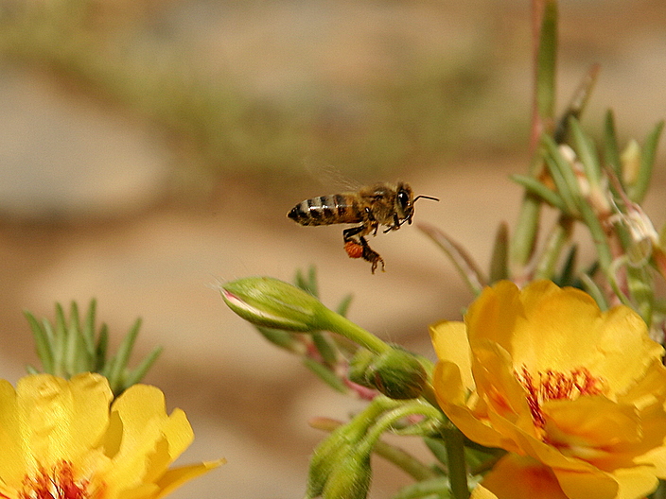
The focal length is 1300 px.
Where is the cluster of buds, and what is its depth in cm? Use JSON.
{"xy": [320, 318], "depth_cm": 14.4}
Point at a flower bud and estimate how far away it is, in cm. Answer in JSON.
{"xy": [274, 304], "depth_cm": 14.4}
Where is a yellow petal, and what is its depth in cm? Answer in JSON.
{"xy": [143, 438], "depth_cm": 13.7}
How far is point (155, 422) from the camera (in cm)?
13.6
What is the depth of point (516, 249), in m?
0.208
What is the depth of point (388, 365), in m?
0.130
